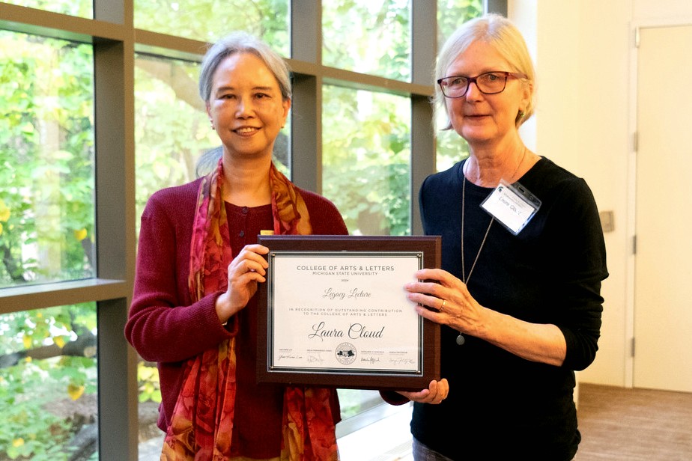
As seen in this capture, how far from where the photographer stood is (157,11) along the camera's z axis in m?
2.45

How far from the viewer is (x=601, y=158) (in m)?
5.63

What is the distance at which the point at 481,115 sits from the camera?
165cm

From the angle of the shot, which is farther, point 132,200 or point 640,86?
point 640,86

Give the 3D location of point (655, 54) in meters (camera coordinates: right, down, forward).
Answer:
(2.29, -1.30, 5.45)

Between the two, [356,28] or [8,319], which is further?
[356,28]

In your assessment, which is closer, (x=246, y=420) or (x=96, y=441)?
(x=246, y=420)

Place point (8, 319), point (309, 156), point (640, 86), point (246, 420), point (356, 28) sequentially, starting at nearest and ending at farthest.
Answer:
point (246, 420) < point (8, 319) < point (309, 156) < point (356, 28) < point (640, 86)

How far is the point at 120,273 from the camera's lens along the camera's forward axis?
216cm

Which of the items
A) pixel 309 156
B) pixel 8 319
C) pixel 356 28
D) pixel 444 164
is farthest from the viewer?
pixel 444 164

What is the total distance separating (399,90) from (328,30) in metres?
0.45

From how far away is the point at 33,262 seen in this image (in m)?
2.09

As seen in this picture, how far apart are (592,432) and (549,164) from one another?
3.29 meters

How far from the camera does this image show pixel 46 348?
6.92 ft

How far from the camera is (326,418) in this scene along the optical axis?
1.60 meters

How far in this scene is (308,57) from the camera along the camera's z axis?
2.92m

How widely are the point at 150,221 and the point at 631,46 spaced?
16.1 ft

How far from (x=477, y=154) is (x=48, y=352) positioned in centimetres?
133

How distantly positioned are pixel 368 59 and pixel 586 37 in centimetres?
277

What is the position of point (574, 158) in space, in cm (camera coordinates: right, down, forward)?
(163, -52, 529)

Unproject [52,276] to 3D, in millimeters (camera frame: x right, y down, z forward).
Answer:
(-845, 133, 2127)

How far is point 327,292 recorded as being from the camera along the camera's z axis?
4.97 ft

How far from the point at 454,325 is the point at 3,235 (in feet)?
4.22
